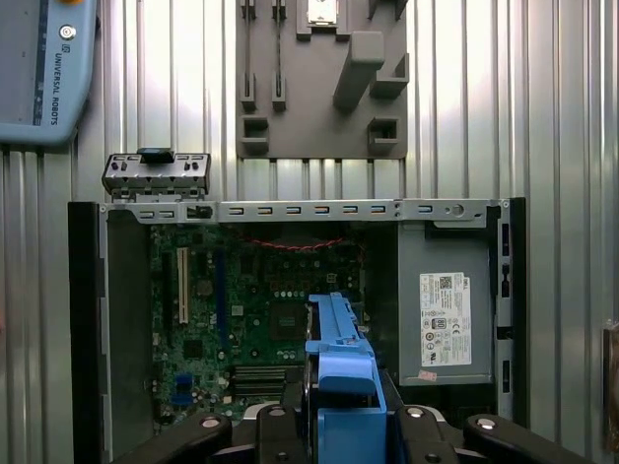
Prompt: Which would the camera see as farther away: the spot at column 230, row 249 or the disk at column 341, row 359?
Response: The more distant is the spot at column 230, row 249.

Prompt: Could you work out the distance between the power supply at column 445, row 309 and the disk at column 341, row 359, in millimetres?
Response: Roughly 224 millimetres.

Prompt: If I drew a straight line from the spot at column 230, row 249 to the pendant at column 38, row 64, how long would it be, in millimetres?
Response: Approximately 294 millimetres.

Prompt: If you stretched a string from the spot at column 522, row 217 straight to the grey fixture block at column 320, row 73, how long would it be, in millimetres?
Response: Best guess: 285 millimetres.

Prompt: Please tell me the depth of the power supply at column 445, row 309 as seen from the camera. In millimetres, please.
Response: I'd say 322 millimetres.

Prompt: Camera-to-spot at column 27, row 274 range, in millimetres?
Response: That's 461 millimetres.

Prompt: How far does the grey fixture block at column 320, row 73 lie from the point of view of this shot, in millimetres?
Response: Its depth is about 468 millimetres.

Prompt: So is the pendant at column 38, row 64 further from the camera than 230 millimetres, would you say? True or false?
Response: True.

